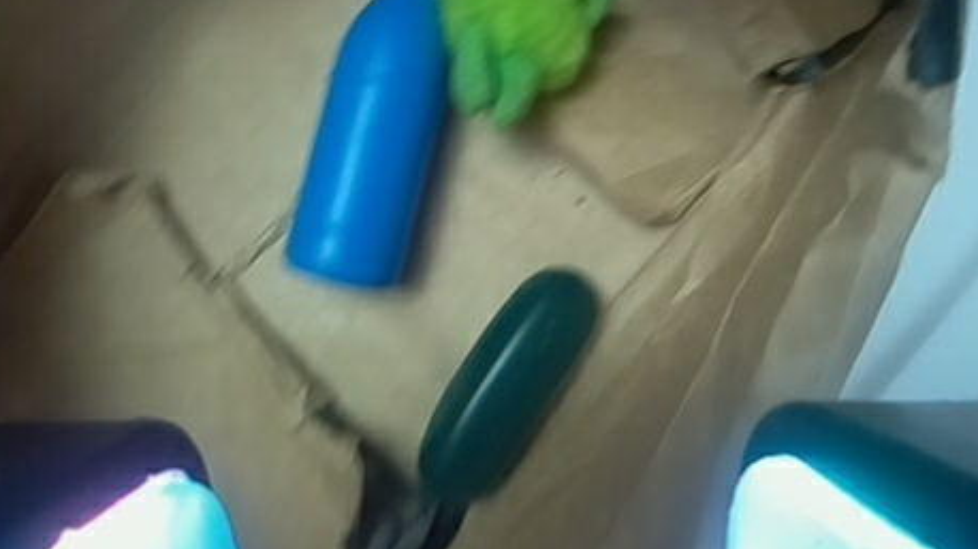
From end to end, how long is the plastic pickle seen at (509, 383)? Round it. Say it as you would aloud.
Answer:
eight centimetres
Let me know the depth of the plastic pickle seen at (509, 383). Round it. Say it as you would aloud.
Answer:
nineteen centimetres
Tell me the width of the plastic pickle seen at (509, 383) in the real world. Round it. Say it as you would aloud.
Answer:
three centimetres
